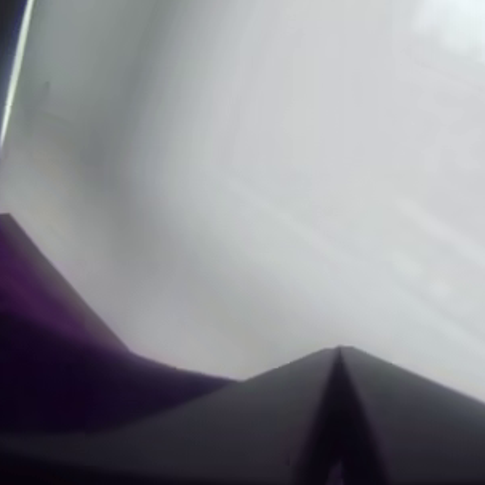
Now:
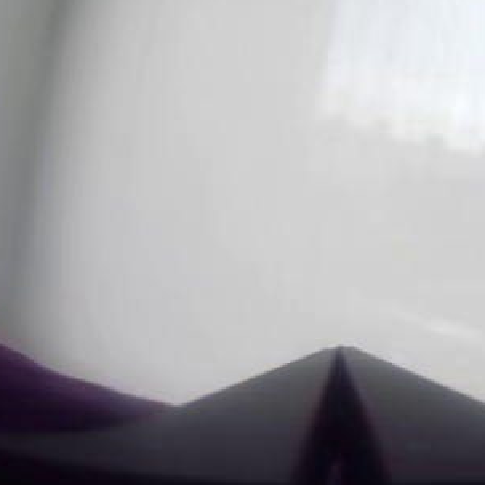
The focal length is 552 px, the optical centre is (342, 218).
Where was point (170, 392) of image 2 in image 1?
[287, 260]
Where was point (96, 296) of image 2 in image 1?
[222, 144]
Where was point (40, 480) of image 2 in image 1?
on the gripper
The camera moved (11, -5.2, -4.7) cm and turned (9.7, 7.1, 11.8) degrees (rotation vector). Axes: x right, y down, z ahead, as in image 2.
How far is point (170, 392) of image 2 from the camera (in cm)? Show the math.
Same point in image 1: (287, 260)
Lens distortion: too large to triangulate
Estimated depth ≈ 71.8 cm
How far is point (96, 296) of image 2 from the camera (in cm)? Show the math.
Same point in image 1: (222, 144)
Lens distortion: too large to triangulate
Estimated depth ≈ 76.5 cm
